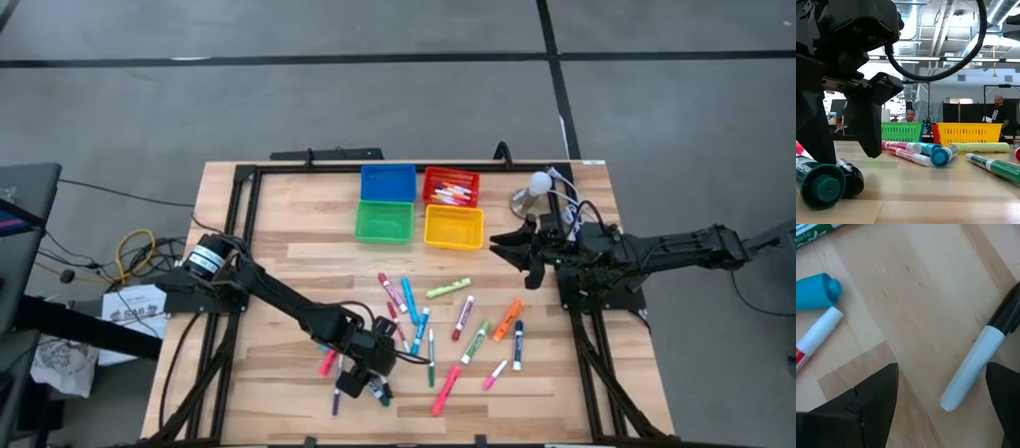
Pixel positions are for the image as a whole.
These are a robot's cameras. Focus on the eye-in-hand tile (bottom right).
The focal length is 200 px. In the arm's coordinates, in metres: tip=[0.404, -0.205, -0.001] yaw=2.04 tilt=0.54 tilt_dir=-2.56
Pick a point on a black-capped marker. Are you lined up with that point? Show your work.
Black-capped marker: at (987, 342)
Spot straight below the gripper: (944, 373)
Error right in the image ≈ 0.023 m
Error up in the image ≈ 0.016 m
Image right, in the arm's axes = (cos(yaw), sin(yaw)) = (cos(2.04), sin(2.04)) = (-0.452, 0.892)
Image up, in the arm's axes = (-sin(yaw), cos(yaw)) = (-0.892, -0.452)
Move = error right × image right + error up × image up = 0.023 × (-0.452, 0.892) + 0.016 × (-0.892, -0.452) = (-0.025, 0.013) m
Target = tip + move = (0.404, -0.205) + (-0.025, 0.013) = (0.379, -0.192) m
Length of the move = √((-0.025)² + 0.013²) = 0.028 m
Lined up (within 0.02 m)? 0.028 ≥ 0.02, so no
